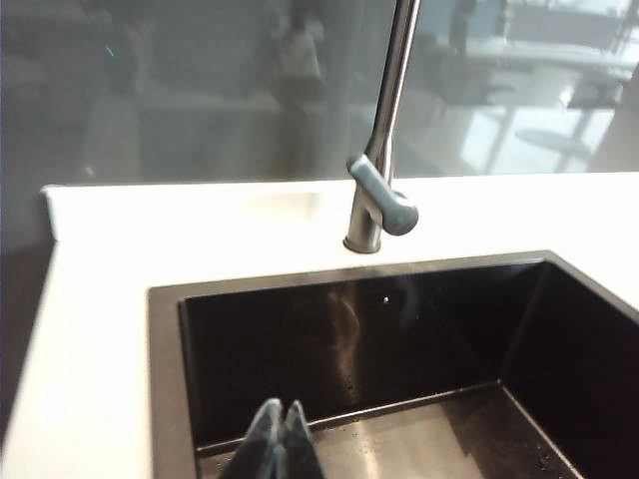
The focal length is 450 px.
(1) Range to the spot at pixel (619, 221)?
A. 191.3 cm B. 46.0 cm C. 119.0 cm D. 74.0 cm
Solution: D
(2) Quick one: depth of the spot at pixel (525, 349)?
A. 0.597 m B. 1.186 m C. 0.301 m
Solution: A
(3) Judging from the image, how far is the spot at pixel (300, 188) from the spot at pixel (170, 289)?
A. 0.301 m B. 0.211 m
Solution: B
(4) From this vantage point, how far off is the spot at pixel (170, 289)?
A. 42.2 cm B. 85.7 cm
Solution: A
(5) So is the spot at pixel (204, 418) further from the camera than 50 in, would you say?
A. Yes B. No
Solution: B
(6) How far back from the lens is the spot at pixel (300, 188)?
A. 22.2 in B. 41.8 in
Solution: A
